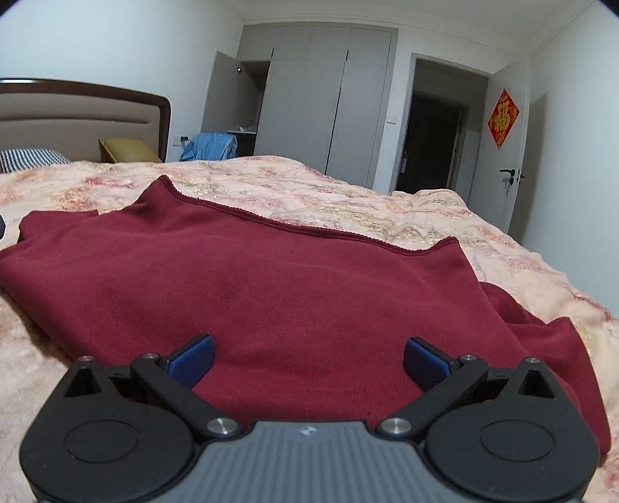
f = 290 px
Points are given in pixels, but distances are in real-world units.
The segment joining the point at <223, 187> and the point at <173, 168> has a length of 0.53 metres.
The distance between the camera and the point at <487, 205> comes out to 2.15 metres.
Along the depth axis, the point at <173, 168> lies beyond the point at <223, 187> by 0.37 metres.
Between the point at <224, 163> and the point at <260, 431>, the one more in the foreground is the point at <260, 431>.
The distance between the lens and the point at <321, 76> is 2.62 metres.
